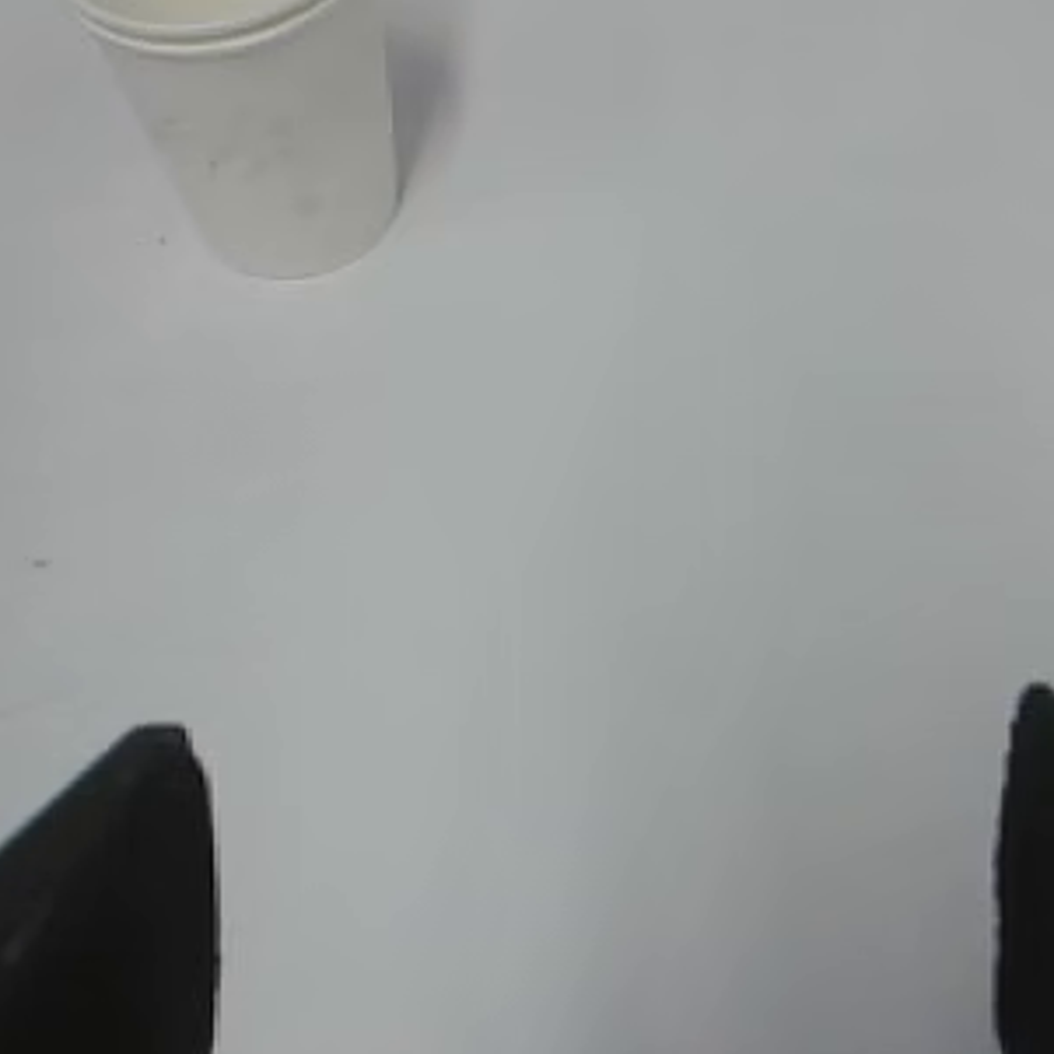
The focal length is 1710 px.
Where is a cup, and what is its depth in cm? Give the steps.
Location: (236, 47)
Endpoints: (115, 63), (387, 42)
Size in pixels = √((387 − 115)² + (63 − 42)²) = 273 px
Actual size ≈ 6.1 cm
Depth = focal length × actual size / size in pixels = 1710 × 6.1 / 273 = 38.2 cm
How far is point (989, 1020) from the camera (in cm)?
31.6
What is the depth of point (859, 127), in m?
0.456
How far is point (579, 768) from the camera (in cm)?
34.9
